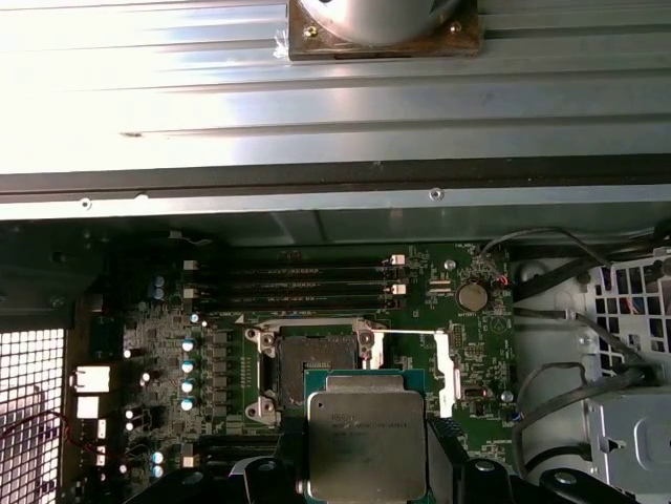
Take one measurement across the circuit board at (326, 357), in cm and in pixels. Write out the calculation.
Real span ≈ 28.3 cm
Edges: (126, 372), (512, 344)
Apparent span = √((512 − 126)² + (372 − 344)²) = 387 px
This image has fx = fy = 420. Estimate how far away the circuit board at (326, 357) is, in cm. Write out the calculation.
Distance from the camera = focal length × real span / apparent span = 420 × 28.3 / 387 = 30.7 cm
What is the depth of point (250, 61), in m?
0.35
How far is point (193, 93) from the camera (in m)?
0.34
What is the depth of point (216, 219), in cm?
23.5
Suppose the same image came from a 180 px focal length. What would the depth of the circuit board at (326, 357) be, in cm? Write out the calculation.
Distance from the camera = focal length × real span / apparent span = 180 × 28.3 / 387 = 13.2 cm
